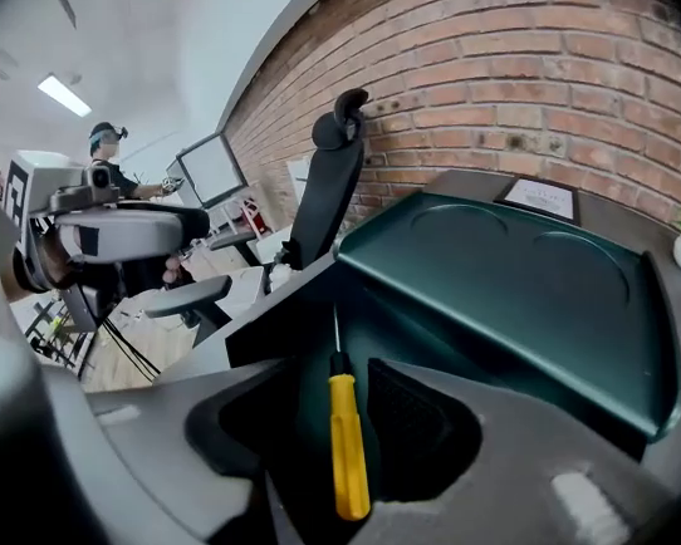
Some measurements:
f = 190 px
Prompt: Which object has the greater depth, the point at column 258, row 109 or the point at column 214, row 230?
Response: the point at column 214, row 230

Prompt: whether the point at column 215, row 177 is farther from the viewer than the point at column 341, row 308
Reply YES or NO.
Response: YES

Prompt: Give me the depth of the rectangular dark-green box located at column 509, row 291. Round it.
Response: 0.09 metres

